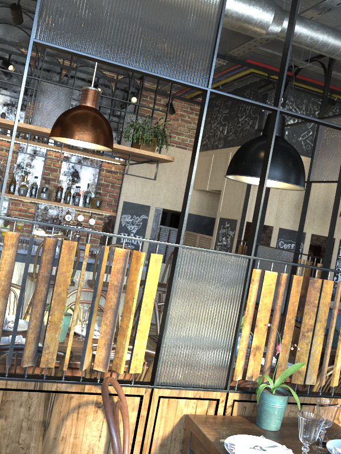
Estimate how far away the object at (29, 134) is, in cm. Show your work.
Edges: (26, 118), (29, 141)
True size ≈ 29.2 cm
Apparent size = √((29 − 26)² + (141 − 118)²) = 23 px
Focal length ≈ 520 px
Depth = focal length × true size / apparent size = 520 × 29.2 / 23 = 660.2 cm
